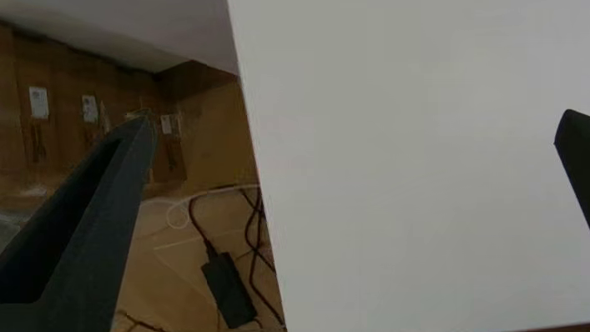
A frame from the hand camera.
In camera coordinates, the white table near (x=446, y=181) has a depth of 50 cm.
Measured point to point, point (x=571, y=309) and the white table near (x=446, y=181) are 15 cm apart.
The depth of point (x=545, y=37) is 47 cm.
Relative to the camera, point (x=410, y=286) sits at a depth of 51 cm.
